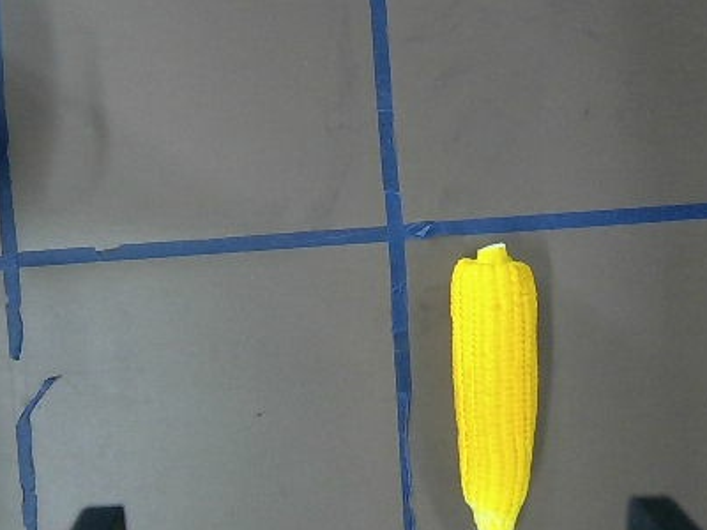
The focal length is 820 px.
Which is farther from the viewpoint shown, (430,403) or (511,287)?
(430,403)

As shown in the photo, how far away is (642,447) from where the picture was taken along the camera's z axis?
1.743ft

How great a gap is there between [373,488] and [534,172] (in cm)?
22.3

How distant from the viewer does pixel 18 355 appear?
51.4 cm

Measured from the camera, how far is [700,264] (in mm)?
522

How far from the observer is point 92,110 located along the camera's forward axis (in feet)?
1.646

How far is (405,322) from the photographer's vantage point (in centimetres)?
52.0

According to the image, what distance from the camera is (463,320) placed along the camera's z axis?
0.485 m

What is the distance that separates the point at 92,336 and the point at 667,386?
362 millimetres

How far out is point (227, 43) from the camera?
501 mm

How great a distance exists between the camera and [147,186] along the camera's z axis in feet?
1.663

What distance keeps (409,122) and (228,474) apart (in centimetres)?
24.9

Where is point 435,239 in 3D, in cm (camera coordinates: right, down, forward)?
(5.1, -1.6, 51.6)

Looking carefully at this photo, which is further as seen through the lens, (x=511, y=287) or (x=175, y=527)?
(x=175, y=527)

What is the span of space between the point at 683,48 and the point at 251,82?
0.266 m

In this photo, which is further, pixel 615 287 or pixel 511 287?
pixel 615 287

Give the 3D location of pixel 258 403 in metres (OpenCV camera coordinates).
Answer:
(-0.060, 0.088, 0.521)

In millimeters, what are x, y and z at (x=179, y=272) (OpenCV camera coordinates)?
(-110, 5, 512)

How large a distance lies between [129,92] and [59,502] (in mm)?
265

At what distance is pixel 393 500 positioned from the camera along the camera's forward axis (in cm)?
52.9

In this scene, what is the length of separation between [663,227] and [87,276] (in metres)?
0.361
